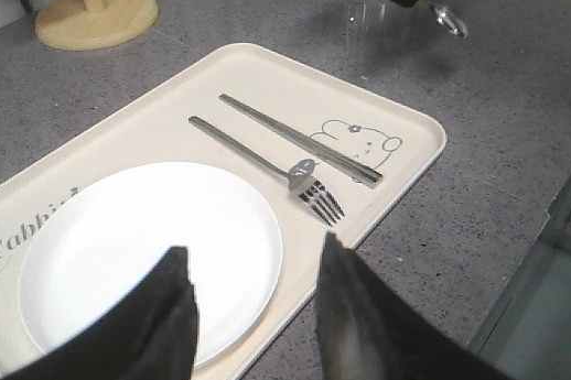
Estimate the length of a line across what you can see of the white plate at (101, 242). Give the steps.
Actual size ~ 17.9 cm
Edge pixels: (30, 249), (279, 271)
Apparent size = sqrt((279 - 30)**2 + (271 - 249)**2) = 250 px
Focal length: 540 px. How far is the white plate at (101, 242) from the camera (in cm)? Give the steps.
Distance from the camera = focal length * actual size / apparent size = 540 * 17.9 / 250 = 38.7 cm
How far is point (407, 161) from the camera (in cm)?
45.8
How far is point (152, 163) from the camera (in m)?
0.45
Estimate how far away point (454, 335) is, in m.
0.34
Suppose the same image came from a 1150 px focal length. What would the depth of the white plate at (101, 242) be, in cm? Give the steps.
Distance from the camera = focal length * actual size / apparent size = 1150 * 17.9 / 250 = 82.3 cm
